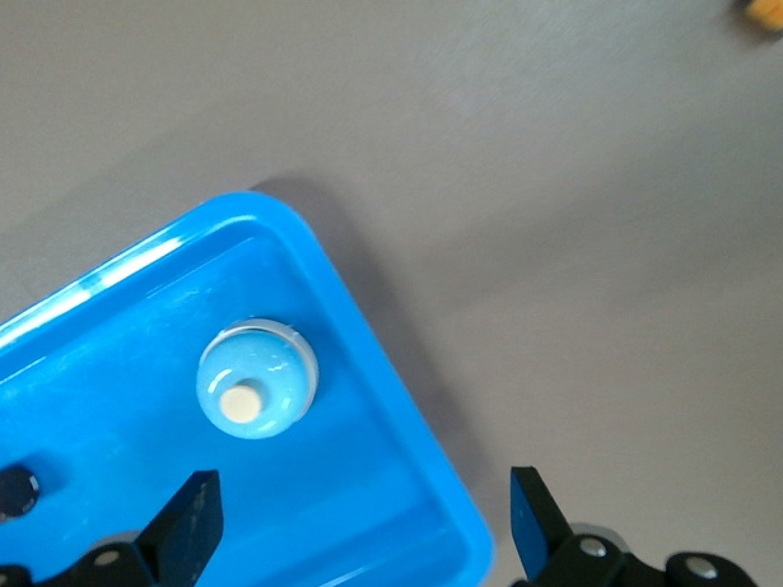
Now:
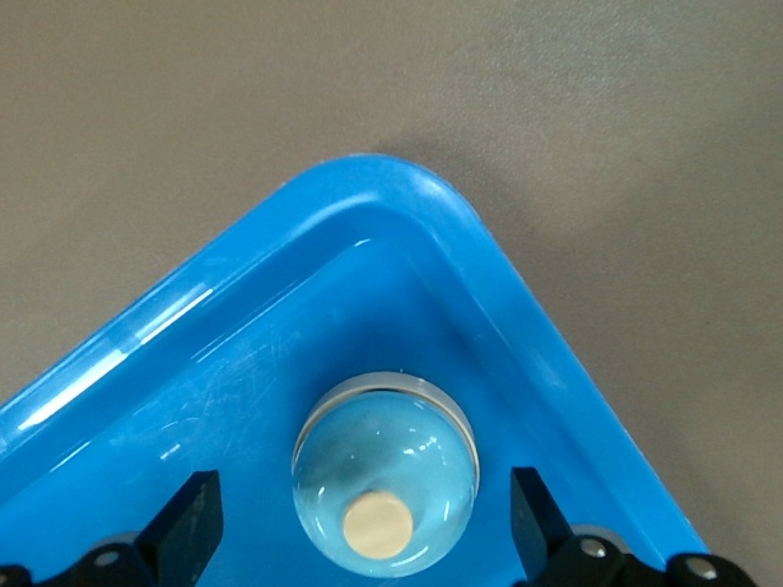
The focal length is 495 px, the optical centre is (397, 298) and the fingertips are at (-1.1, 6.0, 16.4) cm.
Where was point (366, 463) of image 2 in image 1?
[241, 371]
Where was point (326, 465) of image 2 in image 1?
[217, 370]
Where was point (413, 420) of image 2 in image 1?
[274, 350]
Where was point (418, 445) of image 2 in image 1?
[274, 364]
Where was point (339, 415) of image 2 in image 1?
[230, 342]
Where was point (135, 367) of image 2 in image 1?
[102, 300]
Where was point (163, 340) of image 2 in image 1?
[123, 285]
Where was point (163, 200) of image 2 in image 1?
[127, 194]
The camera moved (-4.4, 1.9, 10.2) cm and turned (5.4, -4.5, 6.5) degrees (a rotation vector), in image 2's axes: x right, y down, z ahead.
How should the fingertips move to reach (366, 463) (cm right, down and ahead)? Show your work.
In image 1: (241, 371)
Lens distortion: small
Corrected for the turn = (241, 371) rotated by (-5.4, 4.5, -6.5) degrees = (292, 433)
Disparity in x = 292 - 366 = -74 px
Pixels from centre = 292 - 397 = -105 px
Depth = (focal length × move right - pixels from centre × move ahead) / disparity = (495 × (-4.4) - (-105) × 10.2) / (-74) = (-2178 - (-1071)) / (-74) = -1107 / (-74) = 15.0 cm
Right of the camera = (x - centre x) × depth / focal length = (366 - 397) × 15.0 / 495 = -0.9 cm
Down from the camera = (y - centre y) × depth / focal length = (463 - 298) × 15.0 / 495 = 5.0 cm
Offset = (right, down, depth) - fingertips = (-0.9, 5.0, 15.0) - (-1.1, 6.0, 16.4) = (0.2, -1.0, -1.4) cm
Would the fingertips close on that exact spot? maybe
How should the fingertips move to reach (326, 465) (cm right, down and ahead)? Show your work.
In image 1: (217, 370)
Lens distortion: small
Corrected for the turn = (217, 370) rotated by (-5.4, 4.5, -6.5) degrees = (269, 434)
Disparity in x = 269 - 326 = -57 px
Pixels from centre = 269 - 397 = -128 px
Depth = (focal length × move right - pixels from centre × move ahead) / disparity = (495 × (-4.4) - (-128) × 10.2) / (-57) = (-2178 - (-1305.6)) / (-57) = -872.4 / (-57) = 15.3 cm
Right of the camera = (x - centre x) × depth / focal length = (326 - 397) × 15.3 / 495 = -2.2 cm
Down from the camera = (y - centre y) × depth / focal length = (465 - 298) × 15.3 / 495 = 5.2 cm
Offset = (right, down, depth) - fingertips = (-2.2, 5.2, 15.3) - (-1.1, 6.0, 16.4) = (-1.1, -0.8, -1.1) cm
Would the fingertips close on that exact spot? yes
